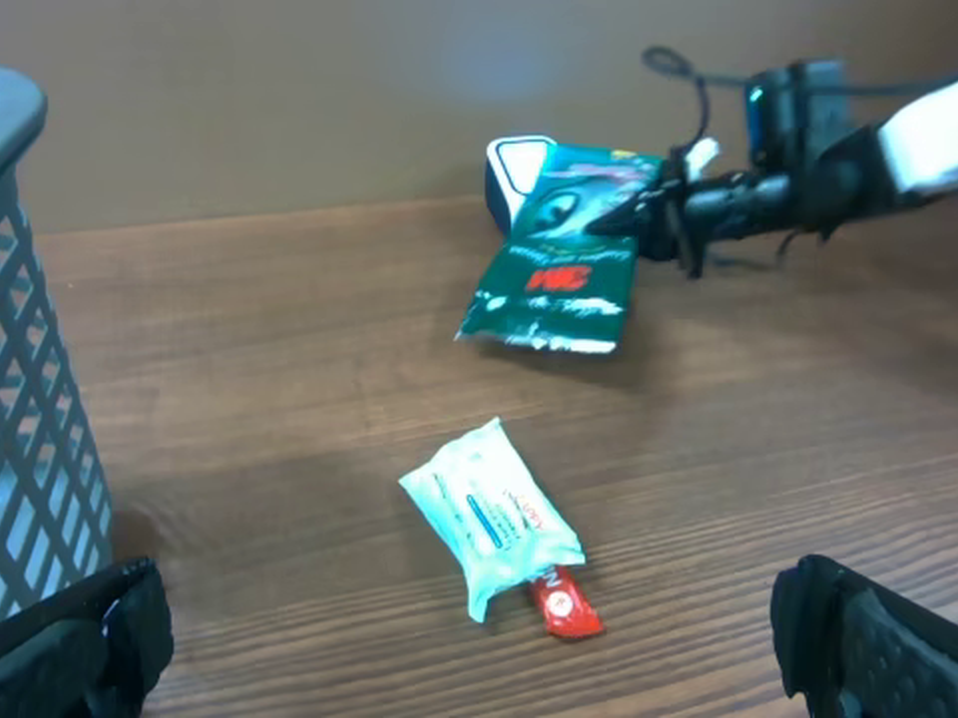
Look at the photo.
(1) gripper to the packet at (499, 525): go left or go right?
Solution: right
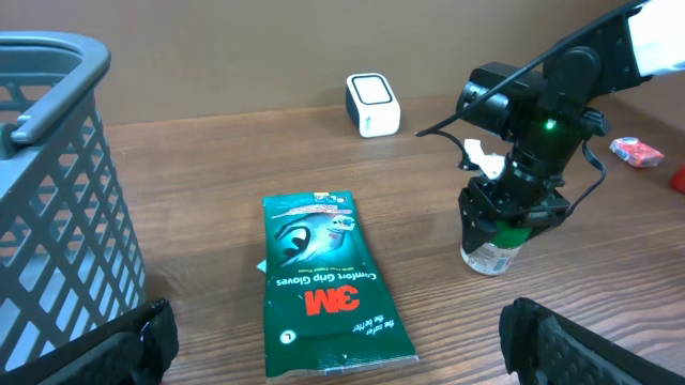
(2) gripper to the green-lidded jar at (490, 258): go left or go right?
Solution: right
